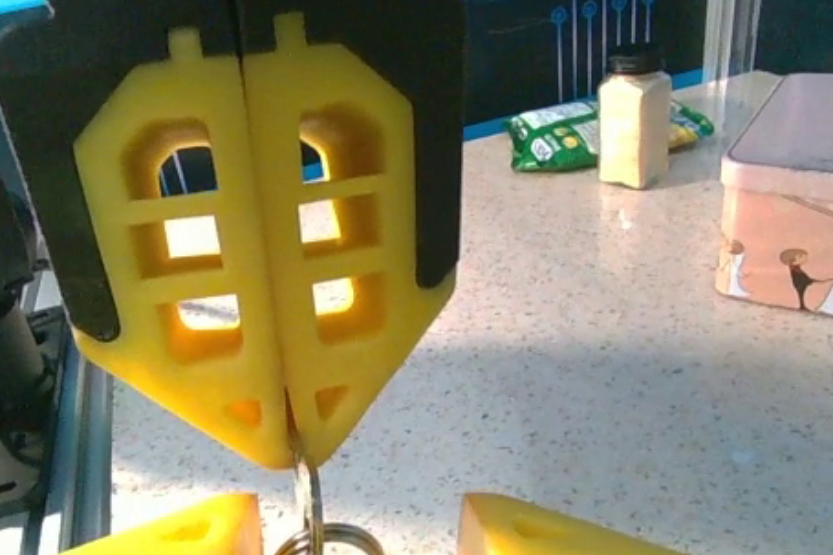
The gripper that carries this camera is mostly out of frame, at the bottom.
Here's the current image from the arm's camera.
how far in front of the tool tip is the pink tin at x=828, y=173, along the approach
10.9 inches
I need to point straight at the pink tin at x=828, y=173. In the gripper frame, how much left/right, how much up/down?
Right: 9.5 inches and down: 1.8 inches
